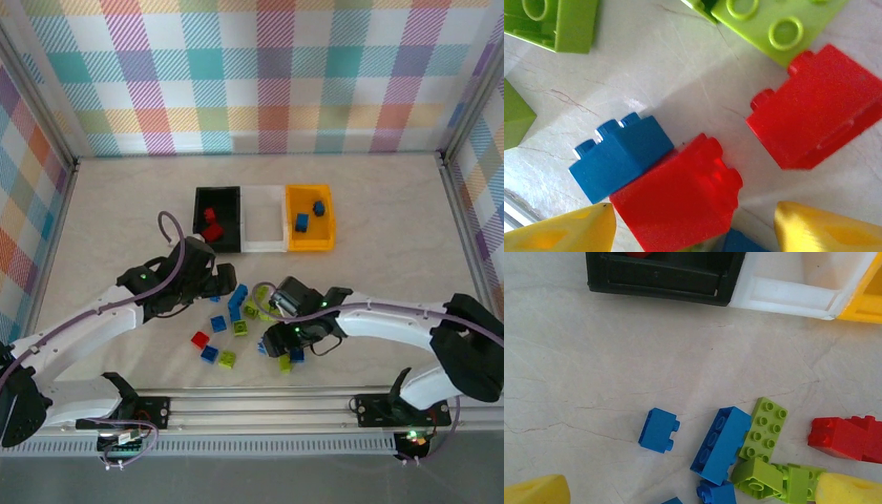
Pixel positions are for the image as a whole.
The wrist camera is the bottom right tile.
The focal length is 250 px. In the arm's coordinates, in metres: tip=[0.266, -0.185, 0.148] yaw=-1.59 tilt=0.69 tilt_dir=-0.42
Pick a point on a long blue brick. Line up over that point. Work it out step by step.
Long blue brick: pixel (720, 443)
Going straight down, the gripper lands at: (645, 459)
Offset right in the image ≈ 0.056 m
Offset up in the image ≈ 0.013 m
Image right, in the arm's axes = (cos(yaw), sin(yaw)) = (cos(-1.59), sin(-1.59)) = (-0.019, -1.000)
Image up, in the arm's axes = (-sin(yaw), cos(yaw)) = (1.000, -0.019)
Move = offset right × image right + offset up × image up = 0.056 × (-0.019, -1.000) + 0.013 × (1.000, -0.019) = (0.012, -0.056) m
Goal = tip + move = (0.266, -0.185) + (0.012, -0.056) = (0.278, -0.241) m
Length of the move = √(0.012² + (-0.056)²) = 0.057 m
Lined up already (within 0.02 m)? 0.057 ≥ 0.02, so no
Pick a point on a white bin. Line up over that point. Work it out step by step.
White bin: pixel (794, 293)
Going straight down, the gripper lands at: (645, 459)
Offset right in the image ≈ 0.129 m
Offset up in the image ≈ 0.151 m
Image right, in the arm's axes = (cos(yaw), sin(yaw)) = (cos(-1.59), sin(-1.59)) = (-0.019, -1.000)
Image up, in the arm's axes = (-sin(yaw), cos(yaw)) = (1.000, -0.019)
Move = offset right × image right + offset up × image up = 0.129 × (-0.019, -1.000) + 0.151 × (1.000, -0.019) = (0.149, -0.132) m
Goal = tip + move = (0.266, -0.185) + (0.149, -0.132) = (0.415, -0.317) m
Length of the move = √(0.149² + (-0.132)²) = 0.199 m
Lined up already (within 0.02 m)? 0.199 ≥ 0.02, so no
